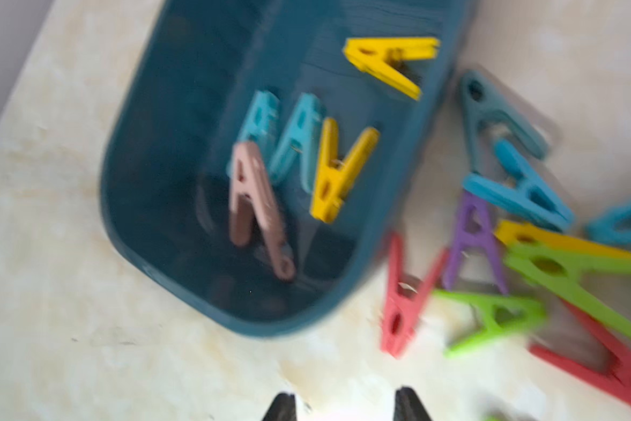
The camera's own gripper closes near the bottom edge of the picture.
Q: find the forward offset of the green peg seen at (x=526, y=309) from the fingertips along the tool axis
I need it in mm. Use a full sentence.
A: The forward offset of the green peg seen at (x=526, y=309) from the gripper's fingertips along the tool axis is 63 millimeters.
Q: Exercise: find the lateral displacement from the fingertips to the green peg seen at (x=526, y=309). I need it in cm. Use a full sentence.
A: The off-center distance of the green peg seen at (x=526, y=309) from the gripper centerline is 8 centimeters to the right.
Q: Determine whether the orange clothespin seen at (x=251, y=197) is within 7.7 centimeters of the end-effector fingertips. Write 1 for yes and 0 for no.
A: 0
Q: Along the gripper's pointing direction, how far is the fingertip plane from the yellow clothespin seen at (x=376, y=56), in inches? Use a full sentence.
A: Ignoring sideways offset, the yellow clothespin seen at (x=376, y=56) is ahead of the fingertips along the tool axis by 6 inches.
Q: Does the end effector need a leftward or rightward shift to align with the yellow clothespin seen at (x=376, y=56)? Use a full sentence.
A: Relative to the gripper, the yellow clothespin seen at (x=376, y=56) is on the right.
